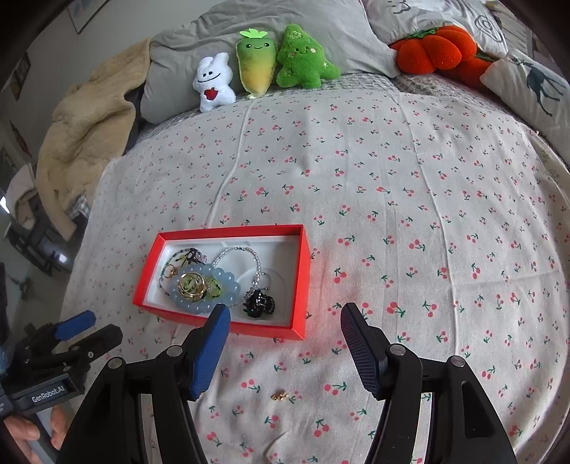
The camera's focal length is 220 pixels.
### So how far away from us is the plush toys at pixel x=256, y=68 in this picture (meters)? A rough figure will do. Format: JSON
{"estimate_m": 0.41}

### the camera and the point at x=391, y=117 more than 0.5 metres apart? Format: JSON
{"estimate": false}

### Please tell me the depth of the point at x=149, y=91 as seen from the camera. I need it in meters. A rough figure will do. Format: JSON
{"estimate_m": 0.51}

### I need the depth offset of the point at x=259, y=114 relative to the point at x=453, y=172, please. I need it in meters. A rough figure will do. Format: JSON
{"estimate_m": 0.12}

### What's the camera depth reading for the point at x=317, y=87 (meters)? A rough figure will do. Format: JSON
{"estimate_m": 0.44}

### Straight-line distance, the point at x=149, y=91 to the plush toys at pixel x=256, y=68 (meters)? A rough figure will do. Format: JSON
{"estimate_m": 0.44}

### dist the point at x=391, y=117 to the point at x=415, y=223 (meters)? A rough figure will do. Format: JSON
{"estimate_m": 0.21}

